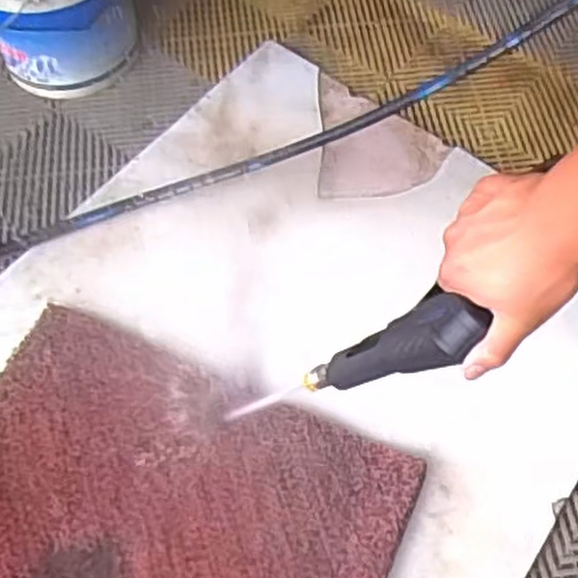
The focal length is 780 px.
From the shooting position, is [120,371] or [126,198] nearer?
[120,371]

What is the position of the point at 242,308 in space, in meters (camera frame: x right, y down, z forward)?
(-0.065, 0.027, 1.101)

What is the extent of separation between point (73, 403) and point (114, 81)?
23.22 inches

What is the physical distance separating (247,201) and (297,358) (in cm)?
25.1

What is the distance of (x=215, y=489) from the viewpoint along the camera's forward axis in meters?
0.940

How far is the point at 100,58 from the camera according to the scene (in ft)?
4.166

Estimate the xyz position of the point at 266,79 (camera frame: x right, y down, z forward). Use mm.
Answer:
(-38, -358, 1310)

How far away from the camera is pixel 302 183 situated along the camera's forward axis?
117.8cm

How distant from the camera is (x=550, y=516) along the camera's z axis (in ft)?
3.086

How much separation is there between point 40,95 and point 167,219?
37.6cm

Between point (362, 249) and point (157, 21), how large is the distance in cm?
57.3

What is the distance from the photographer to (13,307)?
1095mm

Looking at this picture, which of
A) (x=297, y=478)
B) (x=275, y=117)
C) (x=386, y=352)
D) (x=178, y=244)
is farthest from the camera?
(x=275, y=117)

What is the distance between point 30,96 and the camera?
131.3cm

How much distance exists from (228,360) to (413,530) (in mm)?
323

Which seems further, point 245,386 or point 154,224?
point 154,224

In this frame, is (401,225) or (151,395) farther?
(401,225)

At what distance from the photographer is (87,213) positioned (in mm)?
1142

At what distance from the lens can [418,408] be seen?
0.989m

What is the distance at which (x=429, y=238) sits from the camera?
1172mm

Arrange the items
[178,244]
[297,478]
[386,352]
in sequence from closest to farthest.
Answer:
[386,352]
[297,478]
[178,244]

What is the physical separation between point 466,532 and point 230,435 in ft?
1.002

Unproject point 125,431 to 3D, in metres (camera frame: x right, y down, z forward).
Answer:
(-0.200, 0.175, 0.968)
